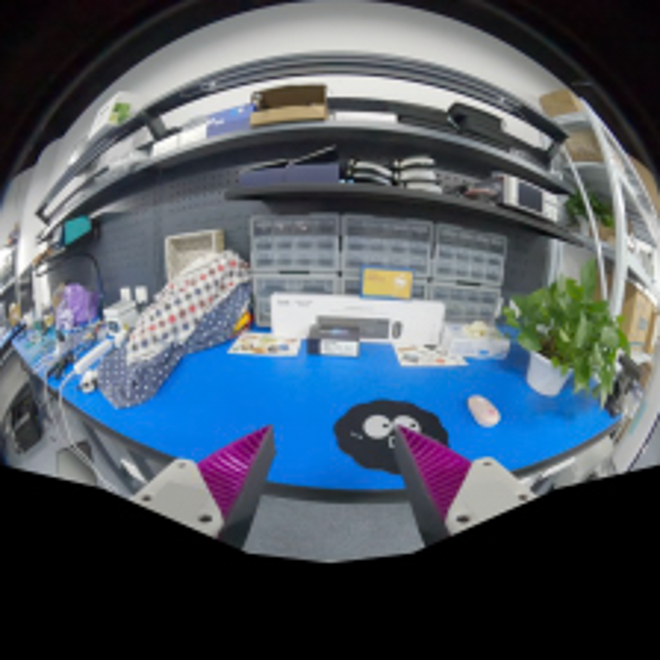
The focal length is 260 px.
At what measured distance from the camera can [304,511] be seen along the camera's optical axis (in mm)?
976

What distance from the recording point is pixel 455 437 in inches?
16.48

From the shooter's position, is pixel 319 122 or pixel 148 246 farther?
pixel 148 246

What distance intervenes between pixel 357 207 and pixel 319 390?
2.170ft

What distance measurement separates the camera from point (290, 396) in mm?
549

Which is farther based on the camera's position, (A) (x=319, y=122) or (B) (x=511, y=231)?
(B) (x=511, y=231)

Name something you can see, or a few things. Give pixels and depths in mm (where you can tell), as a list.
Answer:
- box (387, 284): 730 mm
- patterned bag (187, 310): 678 mm
- potted green plant (567, 331)
- small light-coloured mouse (484, 411): 439 mm
- blue table mat (281, 390): 566 mm

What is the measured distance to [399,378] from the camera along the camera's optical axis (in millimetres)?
618

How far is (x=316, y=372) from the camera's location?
0.643m

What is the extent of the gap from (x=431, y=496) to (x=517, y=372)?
75.6 centimetres

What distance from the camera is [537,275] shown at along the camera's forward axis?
0.869 metres

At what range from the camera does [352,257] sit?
77.5 cm

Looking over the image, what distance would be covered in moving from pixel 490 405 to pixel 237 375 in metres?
0.599

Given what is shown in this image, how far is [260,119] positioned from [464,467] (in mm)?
874

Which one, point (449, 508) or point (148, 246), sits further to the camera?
point (148, 246)

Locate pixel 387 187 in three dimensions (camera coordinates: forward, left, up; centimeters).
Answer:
(55.6, -14.0, 35.0)

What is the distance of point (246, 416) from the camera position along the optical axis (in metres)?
0.475

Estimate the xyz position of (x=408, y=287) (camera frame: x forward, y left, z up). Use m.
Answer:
(0.727, -0.227, 0.123)
